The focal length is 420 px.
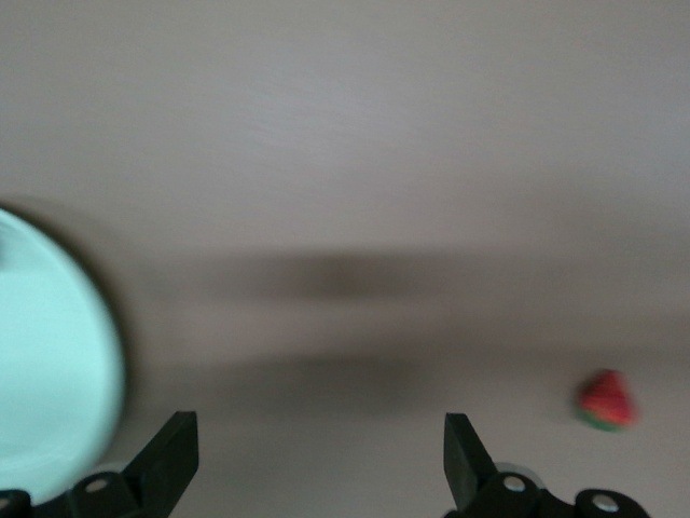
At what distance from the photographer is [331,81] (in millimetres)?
238

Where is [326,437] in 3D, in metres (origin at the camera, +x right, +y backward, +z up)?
(-0.015, -0.277, -0.116)

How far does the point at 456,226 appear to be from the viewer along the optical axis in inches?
10.05

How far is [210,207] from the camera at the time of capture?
249 millimetres

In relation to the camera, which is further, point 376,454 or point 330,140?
point 376,454

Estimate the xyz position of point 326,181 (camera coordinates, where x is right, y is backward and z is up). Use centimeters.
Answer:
(-1.3, -24.8, 4.8)

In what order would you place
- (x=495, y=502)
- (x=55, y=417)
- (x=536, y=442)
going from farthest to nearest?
(x=536, y=442) → (x=55, y=417) → (x=495, y=502)

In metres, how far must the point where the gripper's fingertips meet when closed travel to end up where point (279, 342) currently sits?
0.106

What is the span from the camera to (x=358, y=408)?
0.900 ft

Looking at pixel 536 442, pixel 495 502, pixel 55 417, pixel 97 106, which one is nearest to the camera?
pixel 495 502

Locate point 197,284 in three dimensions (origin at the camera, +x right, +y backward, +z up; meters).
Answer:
(-0.092, -0.256, -0.013)

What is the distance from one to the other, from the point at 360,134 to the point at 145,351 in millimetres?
189

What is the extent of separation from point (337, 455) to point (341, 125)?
213 millimetres

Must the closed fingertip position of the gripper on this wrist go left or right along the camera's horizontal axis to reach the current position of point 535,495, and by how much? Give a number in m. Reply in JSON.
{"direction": "right", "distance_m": 0.055}

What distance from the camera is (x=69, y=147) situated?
9.43 inches

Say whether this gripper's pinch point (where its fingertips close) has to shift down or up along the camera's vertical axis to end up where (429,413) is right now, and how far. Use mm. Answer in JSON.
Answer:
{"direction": "down", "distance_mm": 37}

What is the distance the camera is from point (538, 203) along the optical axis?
25.5cm

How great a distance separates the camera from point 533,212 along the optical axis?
10.05 inches

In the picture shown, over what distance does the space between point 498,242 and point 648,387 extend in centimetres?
14.8

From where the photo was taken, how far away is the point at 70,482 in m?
0.248

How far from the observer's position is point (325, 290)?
260 mm

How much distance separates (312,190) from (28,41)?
0.175 metres

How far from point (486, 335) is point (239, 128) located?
198mm

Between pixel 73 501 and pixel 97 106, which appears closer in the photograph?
pixel 73 501

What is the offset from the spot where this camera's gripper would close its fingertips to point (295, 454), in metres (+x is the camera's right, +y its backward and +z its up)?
(-0.025, -0.114, -0.066)

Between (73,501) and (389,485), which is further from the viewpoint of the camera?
(389,485)

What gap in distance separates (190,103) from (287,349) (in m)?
0.157
